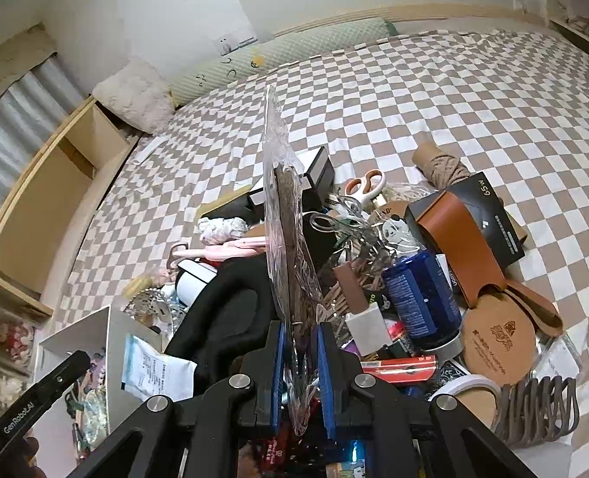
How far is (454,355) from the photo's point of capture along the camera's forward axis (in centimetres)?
17.6

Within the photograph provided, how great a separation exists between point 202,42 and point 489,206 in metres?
1.17

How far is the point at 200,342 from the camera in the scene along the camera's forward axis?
9.37 inches

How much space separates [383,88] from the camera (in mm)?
535

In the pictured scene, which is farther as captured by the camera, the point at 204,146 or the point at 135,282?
the point at 204,146

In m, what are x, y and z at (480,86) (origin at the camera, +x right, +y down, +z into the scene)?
(0.419, -0.364, 0.430)

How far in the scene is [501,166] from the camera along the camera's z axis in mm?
320

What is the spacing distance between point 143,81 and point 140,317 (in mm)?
930

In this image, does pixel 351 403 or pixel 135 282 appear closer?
pixel 351 403

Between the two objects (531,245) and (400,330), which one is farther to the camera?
(531,245)

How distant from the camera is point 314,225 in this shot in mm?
250

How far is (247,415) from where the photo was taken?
6.4cm

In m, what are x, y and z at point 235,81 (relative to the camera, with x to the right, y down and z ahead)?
(-0.223, -0.599, 0.875)

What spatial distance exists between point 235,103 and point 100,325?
0.73 m

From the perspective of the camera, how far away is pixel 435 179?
12.74 inches

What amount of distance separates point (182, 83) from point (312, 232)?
1037 millimetres

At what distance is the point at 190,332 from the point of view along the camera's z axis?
23.9cm

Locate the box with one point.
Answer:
(77,341)
